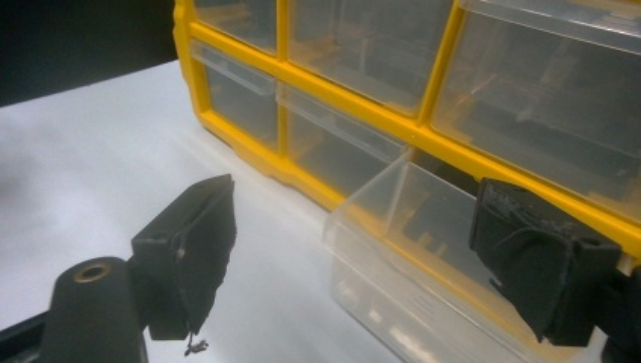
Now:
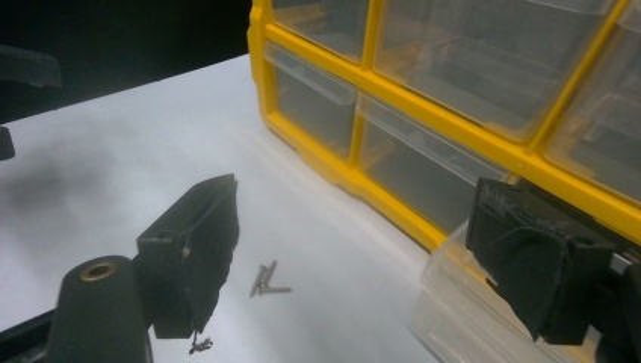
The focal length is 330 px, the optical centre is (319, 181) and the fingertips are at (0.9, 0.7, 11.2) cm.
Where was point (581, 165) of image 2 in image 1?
[461, 133]
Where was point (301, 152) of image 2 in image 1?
[236, 147]
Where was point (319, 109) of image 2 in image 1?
[248, 103]
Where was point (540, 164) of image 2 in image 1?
[428, 133]
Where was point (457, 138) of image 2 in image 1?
[363, 117]
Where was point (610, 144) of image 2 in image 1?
[484, 115]
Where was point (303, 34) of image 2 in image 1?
[226, 31]
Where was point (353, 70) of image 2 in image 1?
[271, 62]
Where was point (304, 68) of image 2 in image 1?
[228, 63]
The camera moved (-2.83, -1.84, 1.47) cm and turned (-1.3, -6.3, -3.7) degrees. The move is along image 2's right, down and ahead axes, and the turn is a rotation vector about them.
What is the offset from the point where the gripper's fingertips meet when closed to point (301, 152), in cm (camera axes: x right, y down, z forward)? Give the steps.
Same point in image 1: (236, 147)
Lens distortion: small
With the camera's turn undone = (236, 147) rotated by (1.3, 6.3, 3.7) degrees = (276, 136)
Disparity in x = 276 − 301 = -25 px
Pixels from centre = 276 − 319 = -43 px
Depth = (focal length × move right − pixels from centre × move ahead) ÷ disparity = (330 × (-2.83) − (-43) × 1.47) ÷ (-25) = (-933.9 − (-63.21)) ÷ (-25) = -870.69 ÷ (-25) = 34.8 cm
Right of the camera = (x − centre x) × depth ÷ focal length = (301 − 319) × 34.8 ÷ 330 = -1.9 cm
Down from the camera = (y − centre y) × depth ÷ focal length = (152 − 181) × 34.8 ÷ 330 = -3.1 cm
Offset = (right, down, depth) − fingertips = (-1.9, -3.1, 34.8) − (0.9, 0.7, 11.2) = (-2.8, -3.8, 23.6) cm
Between the fingers? no
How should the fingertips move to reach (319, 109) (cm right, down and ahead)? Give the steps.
Same point in image 1: (248, 103)
Lens distortion: small
With the camera's turn undone = (248, 103) rotated by (1.3, 6.3, 3.7) degrees = (290, 93)
Disparity in x = 290 − 319 = -29 px
Pixels from centre = 290 − 319 = -29 px
Depth = (focal length × move right − pixels from centre × move ahead) ÷ disparity = (330 × (-2.83) − (-29) × 1.47) ÷ (-29) = (-933.9 − (-42.63)) ÷ (-29) = -891.27 ÷ (-29) = 30.7 cm
Right of the camera = (x − centre x) × depth ÷ focal length = (319 − 319) × 30.7 ÷ 330 = 0.0 cm
Down from the camera = (y − centre y) × depth ÷ focal length = (109 − 181) × 30.7 ÷ 330 = -6.7 cm
Offset = (right, down, depth) − fingertips = (0.0, -6.7, 30.7) − (0.9, 0.7, 11.2) = (-0.9, -7.4, 19.5) cm
Between the fingers? no
